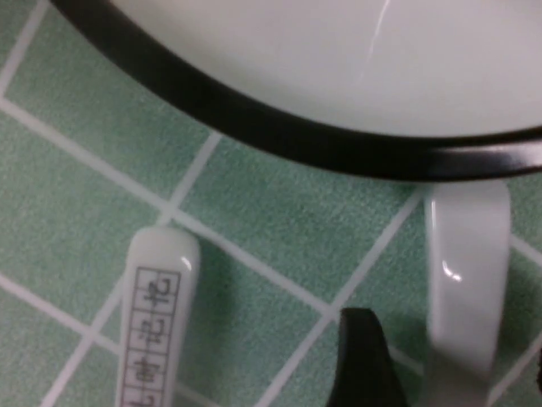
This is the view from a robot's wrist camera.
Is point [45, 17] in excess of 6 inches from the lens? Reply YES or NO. NO
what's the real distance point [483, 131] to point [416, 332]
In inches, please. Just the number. 2.2
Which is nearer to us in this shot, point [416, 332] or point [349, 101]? point [349, 101]
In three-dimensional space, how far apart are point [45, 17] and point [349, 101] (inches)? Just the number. 2.8
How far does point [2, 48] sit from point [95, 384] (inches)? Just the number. 3.4
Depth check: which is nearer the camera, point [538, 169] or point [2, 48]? point [538, 169]
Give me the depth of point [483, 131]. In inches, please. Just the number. 3.8
